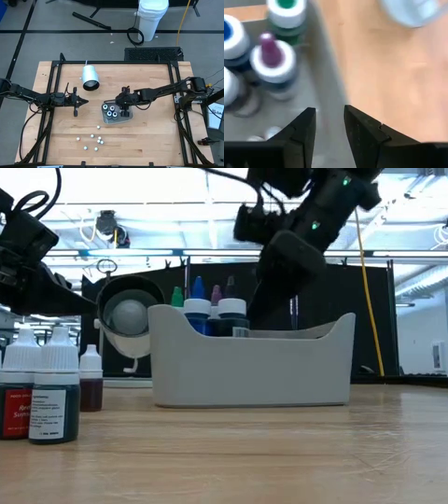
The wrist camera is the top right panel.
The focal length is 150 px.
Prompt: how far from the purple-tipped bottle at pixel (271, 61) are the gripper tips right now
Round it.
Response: Roughly 0.05 m.

